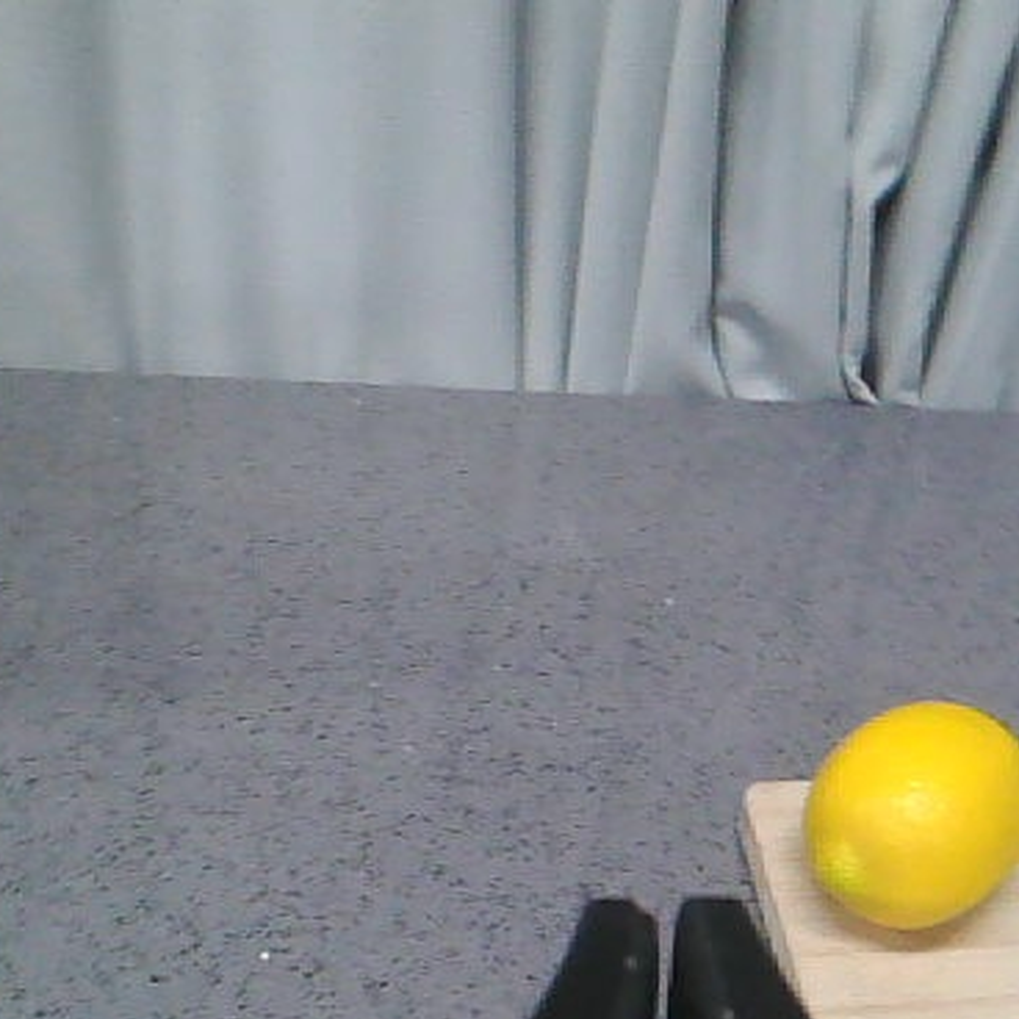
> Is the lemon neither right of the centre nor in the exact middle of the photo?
no
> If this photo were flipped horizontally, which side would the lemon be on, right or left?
left
